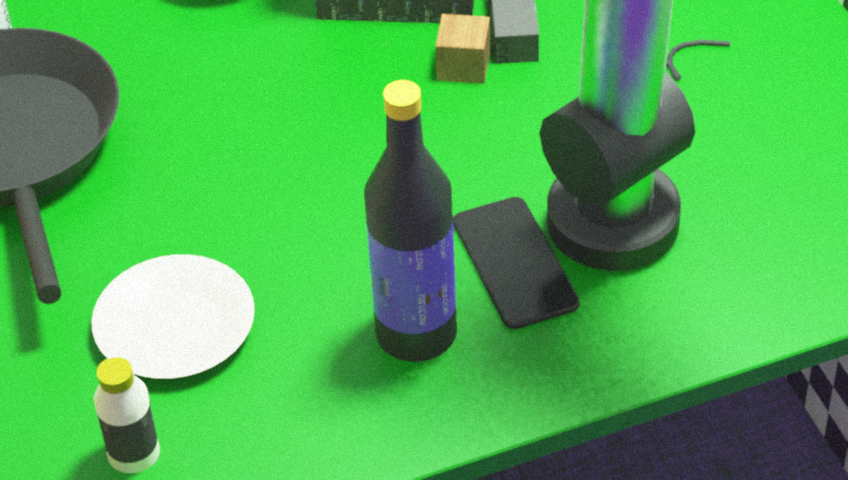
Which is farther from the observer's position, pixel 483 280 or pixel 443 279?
pixel 483 280

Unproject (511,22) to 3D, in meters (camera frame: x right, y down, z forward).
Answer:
(0.091, -0.226, 2.105)

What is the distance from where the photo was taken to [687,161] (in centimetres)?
201.3

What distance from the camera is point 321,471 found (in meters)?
1.772

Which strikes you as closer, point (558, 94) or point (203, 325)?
point (203, 325)

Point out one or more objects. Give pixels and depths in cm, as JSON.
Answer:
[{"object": "cube", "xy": [463, 48], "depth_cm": 206.7}, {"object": "bottle", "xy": [410, 237], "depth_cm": 172.9}]

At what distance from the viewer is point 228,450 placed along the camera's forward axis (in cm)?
179.1

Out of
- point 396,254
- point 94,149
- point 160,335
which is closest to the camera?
point 396,254

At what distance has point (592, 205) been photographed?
1.864 m

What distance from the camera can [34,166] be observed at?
2036 millimetres

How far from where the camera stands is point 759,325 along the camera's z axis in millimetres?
1866

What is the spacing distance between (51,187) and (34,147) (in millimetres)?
75

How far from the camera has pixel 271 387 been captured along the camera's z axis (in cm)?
183.8

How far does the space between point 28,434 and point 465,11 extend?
0.669 metres

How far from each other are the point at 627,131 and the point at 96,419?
0.542 m

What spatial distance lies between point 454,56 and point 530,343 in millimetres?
362

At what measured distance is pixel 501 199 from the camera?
6.520 feet

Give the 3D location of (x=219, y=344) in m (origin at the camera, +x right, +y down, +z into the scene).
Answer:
(-0.188, 0.096, 1.861)
